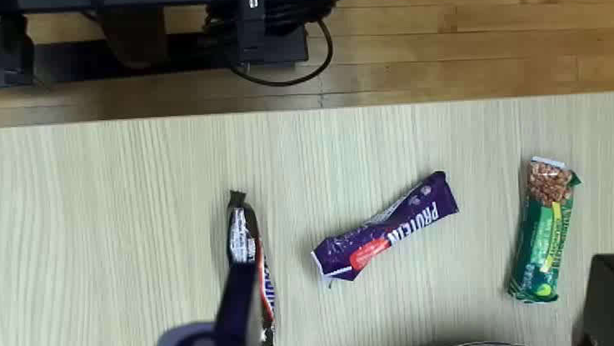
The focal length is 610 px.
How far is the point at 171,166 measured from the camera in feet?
1.689

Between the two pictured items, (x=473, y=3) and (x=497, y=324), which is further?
(x=473, y=3)

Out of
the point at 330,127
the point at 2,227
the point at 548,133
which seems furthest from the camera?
the point at 548,133

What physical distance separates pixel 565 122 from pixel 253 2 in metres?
0.318

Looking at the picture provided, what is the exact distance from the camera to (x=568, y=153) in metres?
0.593

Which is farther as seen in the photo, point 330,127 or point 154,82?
point 154,82

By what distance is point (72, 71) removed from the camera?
1124 millimetres

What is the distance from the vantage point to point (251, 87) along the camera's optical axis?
1261 millimetres

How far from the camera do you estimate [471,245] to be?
1.872ft

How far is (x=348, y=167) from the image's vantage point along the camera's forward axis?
0.547 metres

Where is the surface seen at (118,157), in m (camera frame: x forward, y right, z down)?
(0.506, -0.156, -0.012)

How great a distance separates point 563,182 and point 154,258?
380 mm

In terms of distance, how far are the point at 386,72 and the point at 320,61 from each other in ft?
0.497

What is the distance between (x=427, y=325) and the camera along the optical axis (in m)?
0.559

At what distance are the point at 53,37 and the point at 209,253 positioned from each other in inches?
31.62

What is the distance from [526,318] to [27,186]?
18.30 inches

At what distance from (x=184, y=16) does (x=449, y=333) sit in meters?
0.908

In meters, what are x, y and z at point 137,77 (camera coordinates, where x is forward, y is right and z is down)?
(1.208, -0.333, -0.185)

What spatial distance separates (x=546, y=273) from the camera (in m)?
0.560

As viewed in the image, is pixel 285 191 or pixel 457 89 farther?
pixel 457 89

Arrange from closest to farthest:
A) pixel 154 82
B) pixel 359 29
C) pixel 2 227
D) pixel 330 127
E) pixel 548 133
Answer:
pixel 2 227 → pixel 330 127 → pixel 548 133 → pixel 154 82 → pixel 359 29

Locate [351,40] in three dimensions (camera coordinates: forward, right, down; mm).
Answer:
(1326, 97, -282)

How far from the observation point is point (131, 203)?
0.507 m
